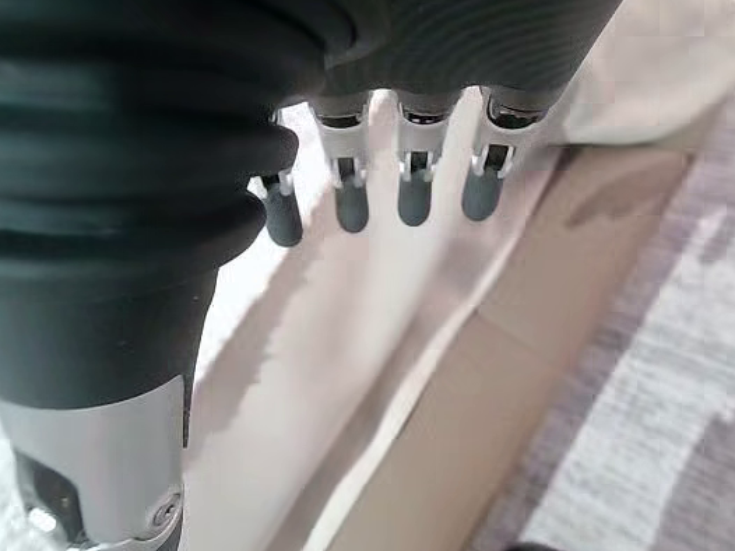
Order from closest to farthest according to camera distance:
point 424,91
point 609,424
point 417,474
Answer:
point 424,91 < point 417,474 < point 609,424

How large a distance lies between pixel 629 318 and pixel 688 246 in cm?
10.8

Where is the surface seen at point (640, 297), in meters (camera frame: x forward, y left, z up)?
(0.500, -0.310, -0.025)

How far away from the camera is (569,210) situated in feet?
1.172

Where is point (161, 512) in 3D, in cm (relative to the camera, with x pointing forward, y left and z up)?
(7.4, 3.6, -4.1)

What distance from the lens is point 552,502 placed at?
17.38 inches

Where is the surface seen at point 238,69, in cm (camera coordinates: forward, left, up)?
(5.4, 1.5, 2.4)

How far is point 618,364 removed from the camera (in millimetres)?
477

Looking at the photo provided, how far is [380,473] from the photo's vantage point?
0.958 feet

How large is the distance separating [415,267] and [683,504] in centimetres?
37.8

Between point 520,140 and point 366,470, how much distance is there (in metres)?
0.239

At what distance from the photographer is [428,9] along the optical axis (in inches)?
3.00

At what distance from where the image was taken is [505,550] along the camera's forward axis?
43.7 centimetres

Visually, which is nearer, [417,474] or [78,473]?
[78,473]

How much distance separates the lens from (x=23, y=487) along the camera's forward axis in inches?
2.47

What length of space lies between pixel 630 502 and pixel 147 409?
50.4cm

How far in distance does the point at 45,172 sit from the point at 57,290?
13 mm

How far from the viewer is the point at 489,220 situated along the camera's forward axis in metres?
0.335

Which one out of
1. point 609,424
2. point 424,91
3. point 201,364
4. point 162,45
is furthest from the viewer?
point 609,424

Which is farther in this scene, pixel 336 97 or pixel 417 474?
pixel 417 474

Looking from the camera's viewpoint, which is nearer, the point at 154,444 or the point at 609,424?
the point at 154,444

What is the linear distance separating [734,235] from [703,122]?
19.0 cm

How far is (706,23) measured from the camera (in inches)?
14.02
